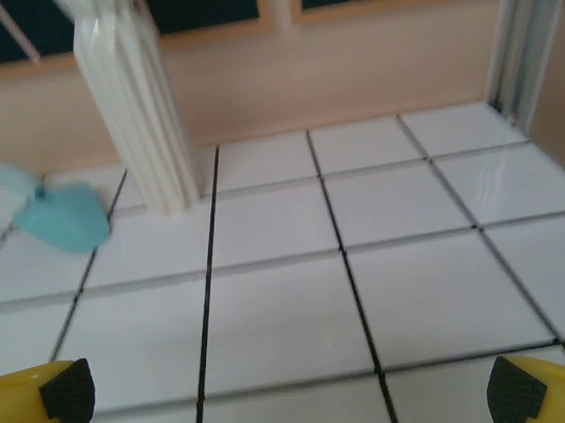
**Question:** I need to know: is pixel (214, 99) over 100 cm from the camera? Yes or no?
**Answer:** no

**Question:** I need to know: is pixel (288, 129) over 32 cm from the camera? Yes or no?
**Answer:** yes

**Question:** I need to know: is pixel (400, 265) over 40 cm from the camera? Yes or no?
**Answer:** no

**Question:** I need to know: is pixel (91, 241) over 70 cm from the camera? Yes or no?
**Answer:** no

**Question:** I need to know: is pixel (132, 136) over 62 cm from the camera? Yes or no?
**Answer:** no

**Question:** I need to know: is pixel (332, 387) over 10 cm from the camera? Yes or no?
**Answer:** yes

